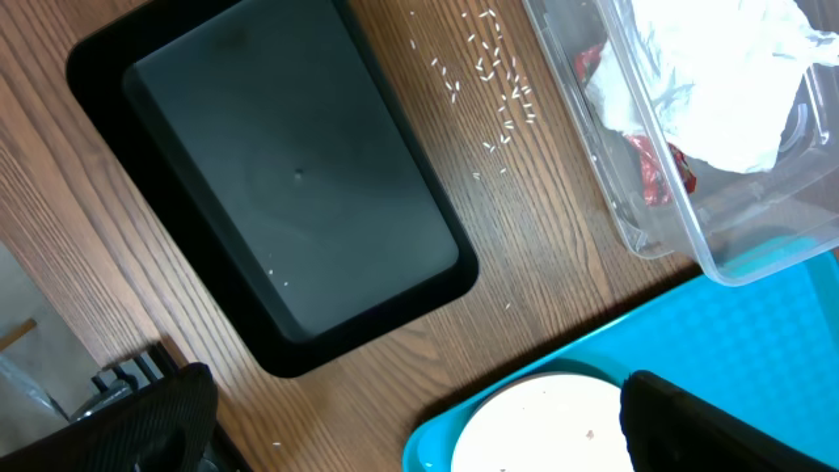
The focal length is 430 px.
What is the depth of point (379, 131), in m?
0.33
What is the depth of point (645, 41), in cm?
26.9
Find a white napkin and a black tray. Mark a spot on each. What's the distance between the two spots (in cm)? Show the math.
White napkin: pixel (724, 51), depth ≈ 27.4 cm
Black tray: pixel (386, 234), depth ≈ 34.3 cm
Gap in the image plane ≈ 25.4 cm
Depth gap = 34.3 - 27.4 = 6.9 cm
Total distance = √(gap in the image plane² + depth gap²) = √(25.4² + 6.9²) = 26.3 cm
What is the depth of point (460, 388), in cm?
38.2
